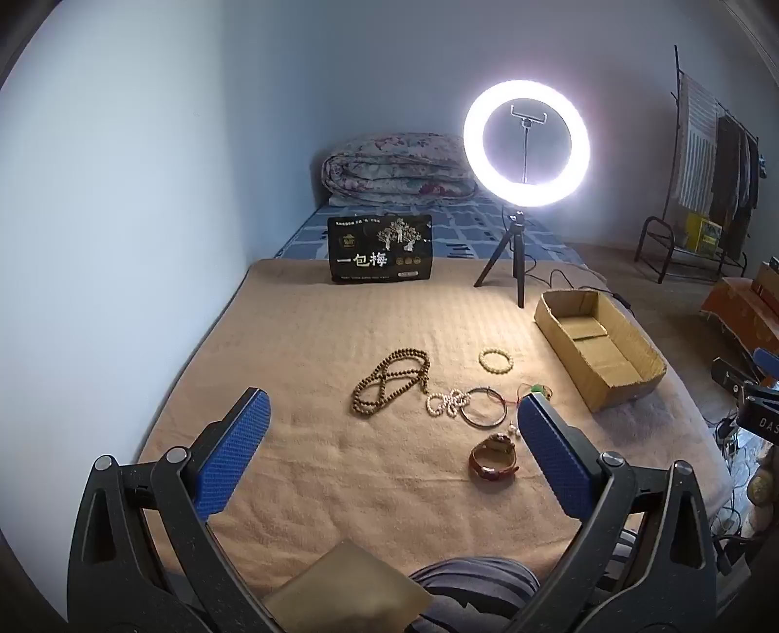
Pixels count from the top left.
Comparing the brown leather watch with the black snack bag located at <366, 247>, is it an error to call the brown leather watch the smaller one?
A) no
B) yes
A)
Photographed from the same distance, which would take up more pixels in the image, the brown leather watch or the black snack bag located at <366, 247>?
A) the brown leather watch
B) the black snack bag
B)
